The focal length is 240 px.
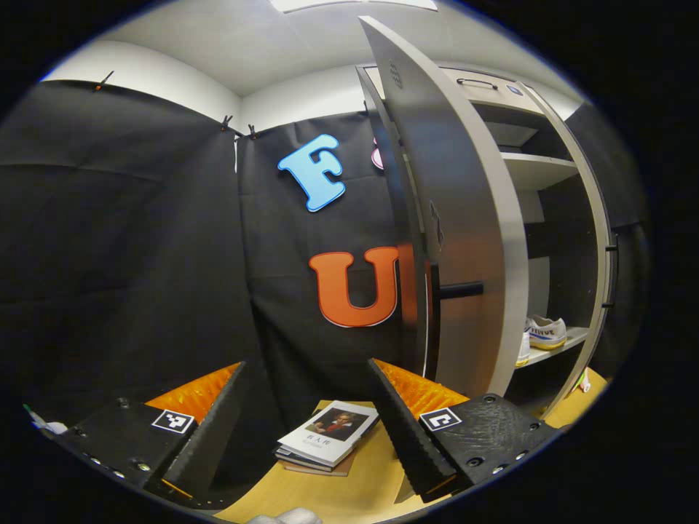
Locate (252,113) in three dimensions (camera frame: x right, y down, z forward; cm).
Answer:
(-62.6, -120.3, 122.1)

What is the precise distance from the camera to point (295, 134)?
0.85 metres

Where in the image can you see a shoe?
(546, 332)

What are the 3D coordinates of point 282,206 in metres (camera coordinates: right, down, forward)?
(-0.258, -0.250, 0.859)

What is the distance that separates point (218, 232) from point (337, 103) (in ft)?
3.79

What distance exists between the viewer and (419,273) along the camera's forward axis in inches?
12.98

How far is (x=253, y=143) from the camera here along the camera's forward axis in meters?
0.85

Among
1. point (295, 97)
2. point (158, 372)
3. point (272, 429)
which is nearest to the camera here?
point (158, 372)

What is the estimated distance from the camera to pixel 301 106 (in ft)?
3.83

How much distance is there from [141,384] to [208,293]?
40.4 cm

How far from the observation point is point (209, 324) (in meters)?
0.61

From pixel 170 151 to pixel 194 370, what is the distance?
806 mm

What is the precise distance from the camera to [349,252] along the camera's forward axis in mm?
852

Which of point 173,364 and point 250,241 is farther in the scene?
point 250,241

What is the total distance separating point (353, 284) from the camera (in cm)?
84.7

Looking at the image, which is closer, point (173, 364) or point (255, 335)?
point (173, 364)

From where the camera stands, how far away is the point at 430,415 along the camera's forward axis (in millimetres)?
72

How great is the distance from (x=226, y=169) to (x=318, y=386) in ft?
3.54
